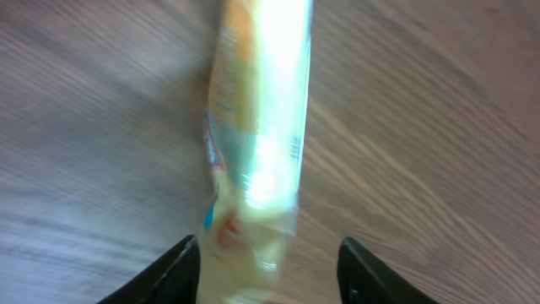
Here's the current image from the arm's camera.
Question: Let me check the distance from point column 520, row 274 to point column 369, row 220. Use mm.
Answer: 258 millimeters

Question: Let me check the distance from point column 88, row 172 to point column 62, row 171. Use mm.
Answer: 15 millimeters

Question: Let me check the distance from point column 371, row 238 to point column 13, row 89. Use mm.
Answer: 310 millimeters

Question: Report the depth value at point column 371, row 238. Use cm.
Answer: 27 centimeters

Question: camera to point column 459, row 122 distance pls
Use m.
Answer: 0.28 meters

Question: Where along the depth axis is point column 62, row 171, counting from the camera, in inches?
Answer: 7 inches

